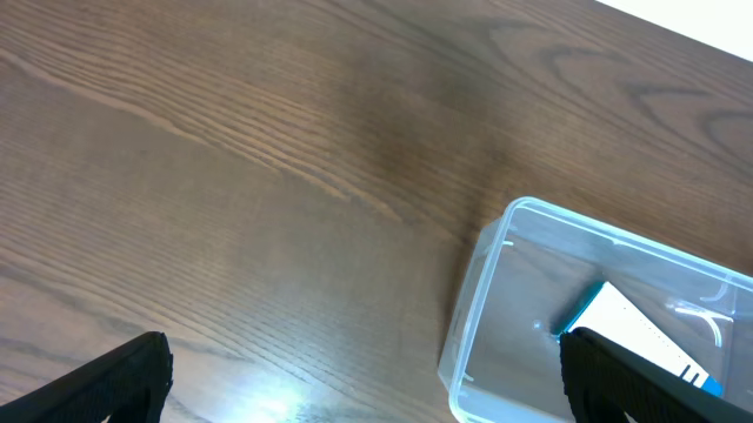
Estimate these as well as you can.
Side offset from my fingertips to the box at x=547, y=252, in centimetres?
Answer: Right 17.8 centimetres.
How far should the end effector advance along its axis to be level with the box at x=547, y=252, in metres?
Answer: 0.274 metres.
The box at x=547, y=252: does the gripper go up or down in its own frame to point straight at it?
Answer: Down.
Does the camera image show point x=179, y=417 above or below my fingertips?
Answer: Below.
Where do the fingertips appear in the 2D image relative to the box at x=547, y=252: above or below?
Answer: Below.
